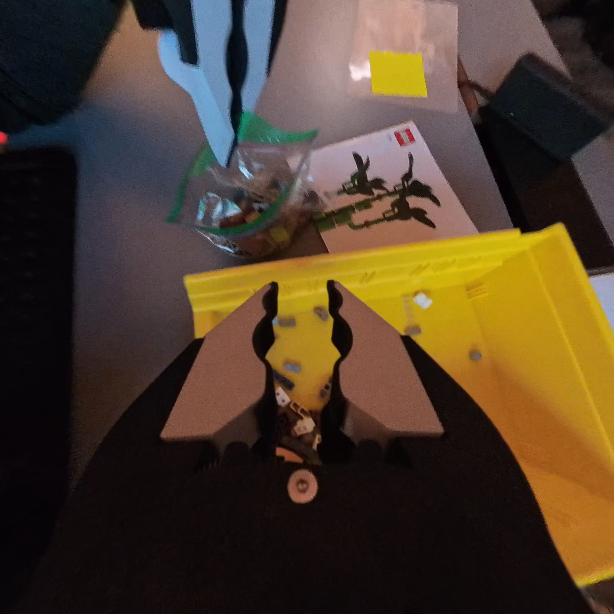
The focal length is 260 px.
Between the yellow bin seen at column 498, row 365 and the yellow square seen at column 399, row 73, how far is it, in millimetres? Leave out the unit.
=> 406
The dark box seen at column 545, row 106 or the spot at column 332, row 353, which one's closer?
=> spot at column 332, row 353
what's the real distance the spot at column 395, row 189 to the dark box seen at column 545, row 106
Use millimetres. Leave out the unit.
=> 205
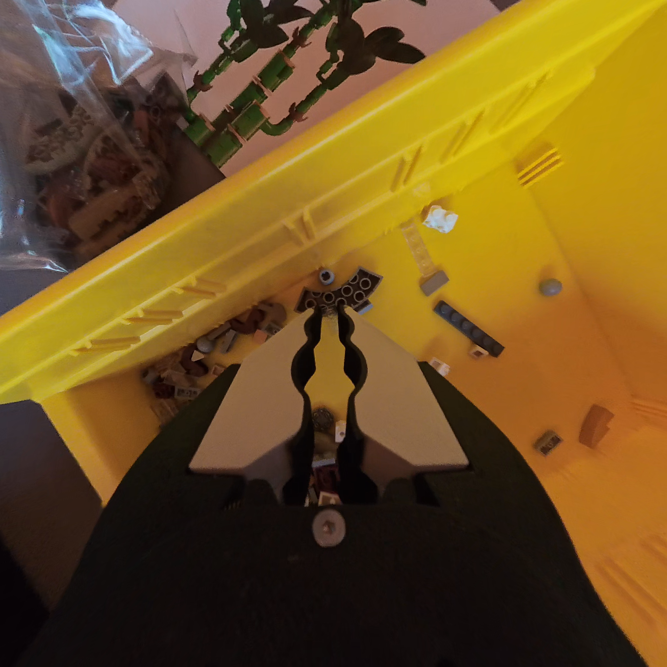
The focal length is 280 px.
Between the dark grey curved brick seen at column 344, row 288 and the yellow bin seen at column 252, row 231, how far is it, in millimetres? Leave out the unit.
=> 81
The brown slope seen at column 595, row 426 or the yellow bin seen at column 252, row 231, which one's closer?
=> yellow bin
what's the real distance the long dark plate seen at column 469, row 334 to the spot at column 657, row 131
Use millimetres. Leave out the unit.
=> 107
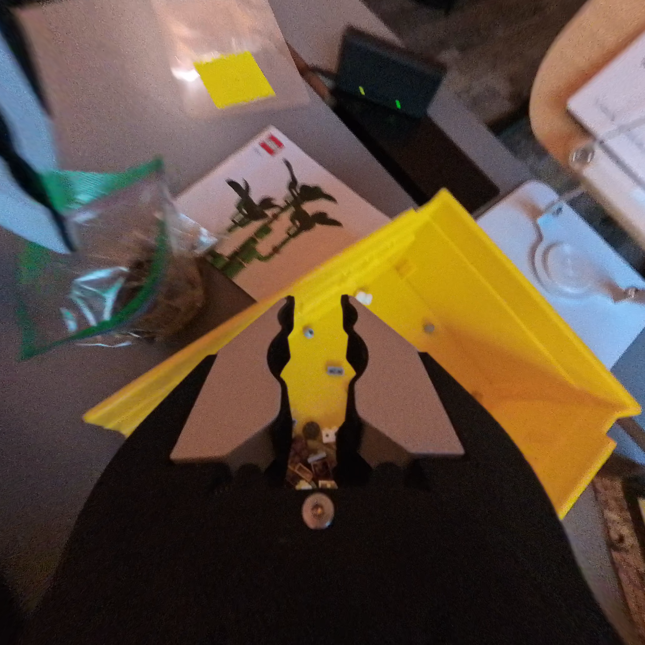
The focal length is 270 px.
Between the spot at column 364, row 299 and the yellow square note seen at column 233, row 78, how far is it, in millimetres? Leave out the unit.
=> 332
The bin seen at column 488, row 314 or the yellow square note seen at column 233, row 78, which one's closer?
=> bin
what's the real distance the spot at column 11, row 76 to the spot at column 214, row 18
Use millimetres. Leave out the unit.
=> 385
